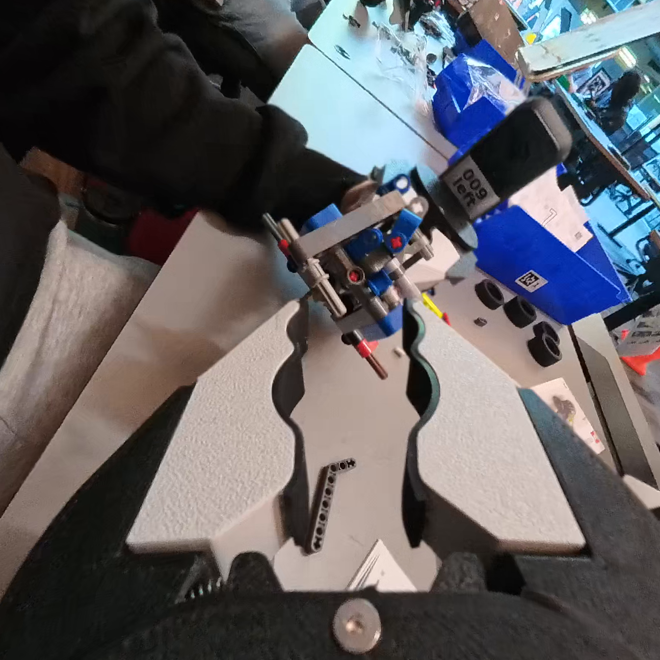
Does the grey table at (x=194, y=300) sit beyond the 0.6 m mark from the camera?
nope

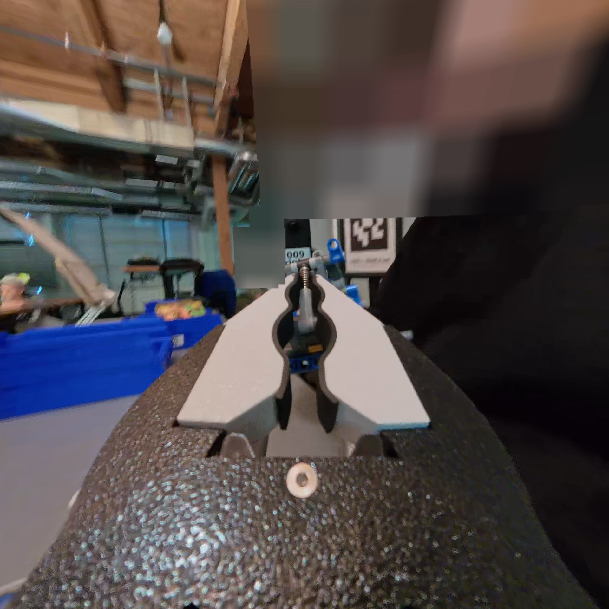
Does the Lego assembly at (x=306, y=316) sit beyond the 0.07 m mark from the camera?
yep

